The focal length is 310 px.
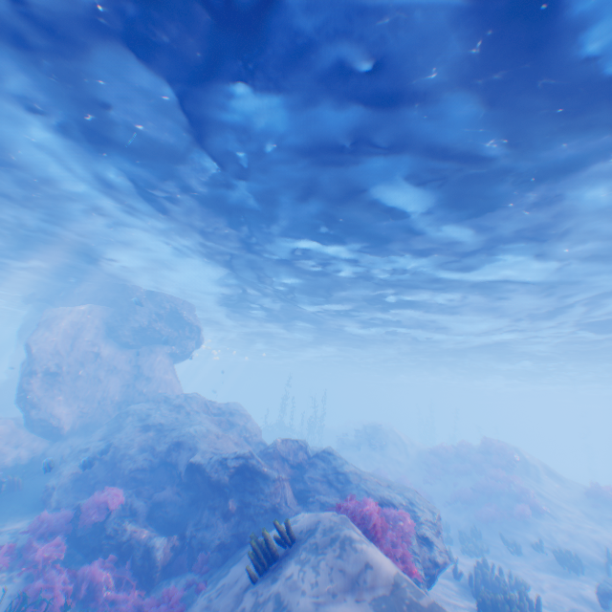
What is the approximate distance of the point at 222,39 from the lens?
6312 mm

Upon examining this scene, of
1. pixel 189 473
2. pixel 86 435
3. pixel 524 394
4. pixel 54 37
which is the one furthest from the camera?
pixel 524 394

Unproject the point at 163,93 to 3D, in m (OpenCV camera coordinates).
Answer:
(-3.53, -5.29, 7.61)

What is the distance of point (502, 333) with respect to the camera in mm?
24547

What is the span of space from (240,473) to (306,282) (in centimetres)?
1101

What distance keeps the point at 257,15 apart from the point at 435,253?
1082cm

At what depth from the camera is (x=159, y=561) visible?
8.98 metres

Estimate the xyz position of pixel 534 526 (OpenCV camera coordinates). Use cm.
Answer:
(1287, 1244, 1727)

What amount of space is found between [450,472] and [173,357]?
23.6m

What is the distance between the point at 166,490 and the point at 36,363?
11736 mm

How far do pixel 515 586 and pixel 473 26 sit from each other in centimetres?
1829

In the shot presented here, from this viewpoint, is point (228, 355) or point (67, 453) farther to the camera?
point (228, 355)

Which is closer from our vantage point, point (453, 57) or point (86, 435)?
point (453, 57)

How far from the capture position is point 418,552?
29.3 feet

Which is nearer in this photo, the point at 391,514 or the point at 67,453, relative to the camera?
the point at 391,514

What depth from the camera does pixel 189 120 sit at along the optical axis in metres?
8.28

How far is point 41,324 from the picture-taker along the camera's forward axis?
62.7 feet

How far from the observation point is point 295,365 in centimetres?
6353

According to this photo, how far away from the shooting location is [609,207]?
977cm

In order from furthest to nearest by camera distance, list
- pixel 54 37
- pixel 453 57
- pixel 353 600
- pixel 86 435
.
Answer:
pixel 86 435
pixel 54 37
pixel 453 57
pixel 353 600

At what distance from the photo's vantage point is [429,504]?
1130 centimetres

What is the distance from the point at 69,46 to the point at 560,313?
2509 centimetres

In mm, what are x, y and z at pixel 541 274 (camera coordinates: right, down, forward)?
(11182, -1474, 14516)
